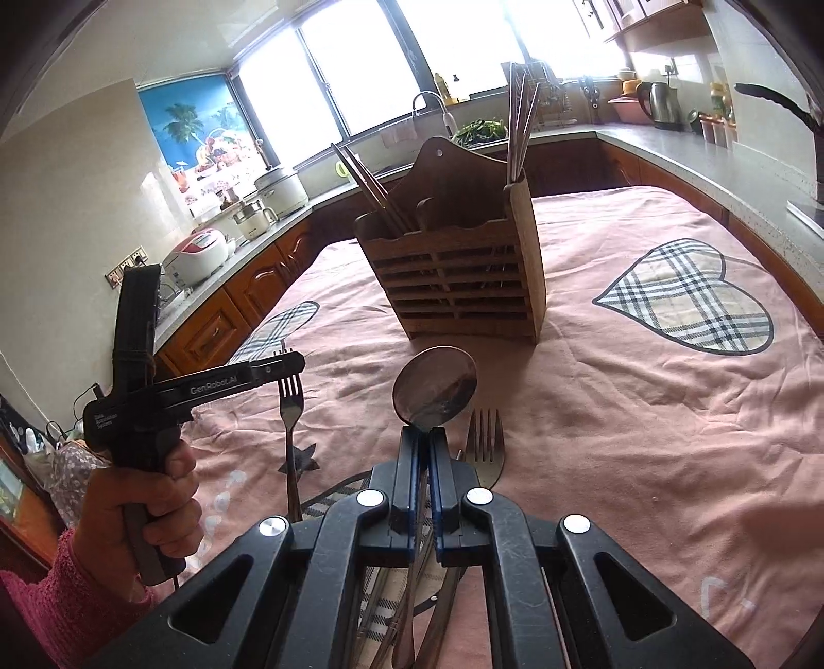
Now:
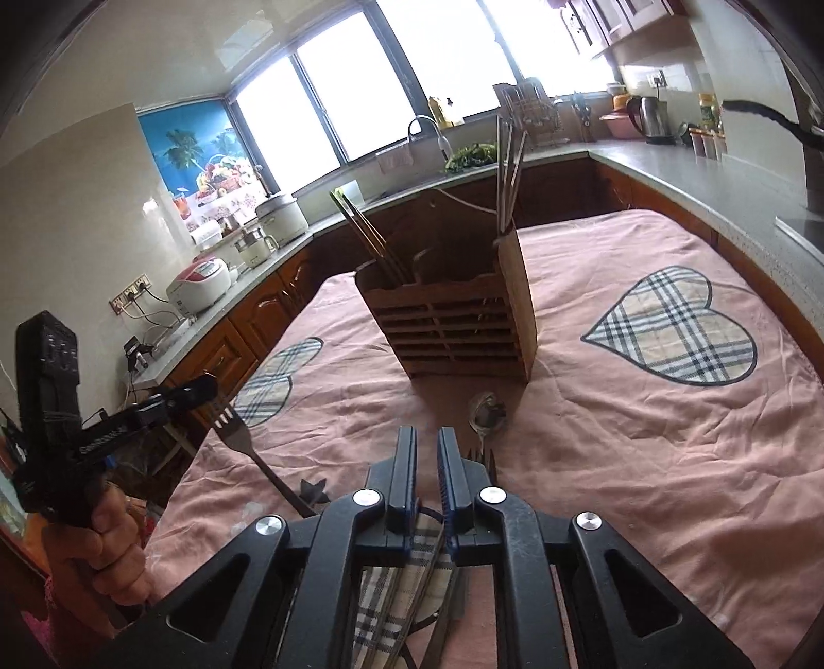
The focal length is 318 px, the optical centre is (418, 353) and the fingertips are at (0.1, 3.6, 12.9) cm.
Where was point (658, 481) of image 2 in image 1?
[682, 450]
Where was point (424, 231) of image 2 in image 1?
[430, 180]
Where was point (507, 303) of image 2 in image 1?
[518, 253]
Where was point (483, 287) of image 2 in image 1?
[493, 235]
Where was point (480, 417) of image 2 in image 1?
[485, 377]
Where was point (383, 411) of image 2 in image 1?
[380, 372]
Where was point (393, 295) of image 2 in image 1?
[394, 244]
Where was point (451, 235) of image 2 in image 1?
[459, 183]
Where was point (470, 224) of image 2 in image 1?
[479, 172]
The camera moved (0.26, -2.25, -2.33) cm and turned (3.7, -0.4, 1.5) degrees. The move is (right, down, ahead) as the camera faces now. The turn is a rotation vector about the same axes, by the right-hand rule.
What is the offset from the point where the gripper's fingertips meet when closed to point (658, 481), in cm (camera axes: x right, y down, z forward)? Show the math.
In image 1: (682, 450)
Lens distortion: too large to triangulate
Depth ≈ 15.6 cm
Right of the camera ≈ 16.3 cm
Down from the camera ≈ 8.7 cm
From the fingertips = (right, down, depth) − fingertips = (16.3, 8.7, 15.6) − (0.1, 3.6, 12.9) = (16.2, 5.1, 2.7) cm
Would closing now pinch that exact spot? no
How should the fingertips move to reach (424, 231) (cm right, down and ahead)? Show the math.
In image 1: (430, 180)
Lens distortion: too large to triangulate
Depth ≈ 30.0 cm
Right of the camera ≈ 0.6 cm
Down from the camera ≈ -12.1 cm
From the fingertips = (right, down, depth) − fingertips = (0.6, -12.1, 30.0) − (0.1, 3.6, 12.9) = (0.5, -15.7, 17.1) cm
Would closing now pinch that exact spot? no
